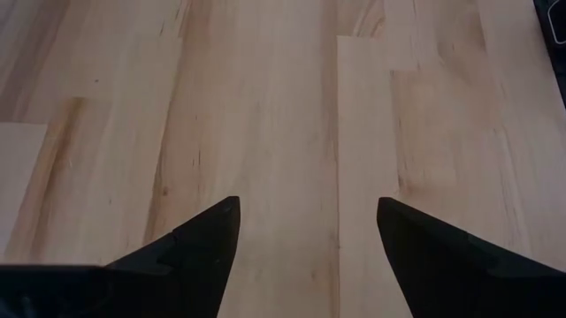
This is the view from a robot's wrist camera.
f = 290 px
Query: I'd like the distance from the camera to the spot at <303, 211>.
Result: It's 20.9 centimeters away.
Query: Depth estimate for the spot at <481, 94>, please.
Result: Approximately 24.4 centimeters.
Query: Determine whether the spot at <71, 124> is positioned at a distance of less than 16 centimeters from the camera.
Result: no
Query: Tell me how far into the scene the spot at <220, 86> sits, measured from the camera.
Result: Depth: 24.0 centimeters.
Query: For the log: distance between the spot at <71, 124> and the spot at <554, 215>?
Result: Around 37.8 centimeters.
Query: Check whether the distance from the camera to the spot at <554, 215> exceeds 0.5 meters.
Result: no
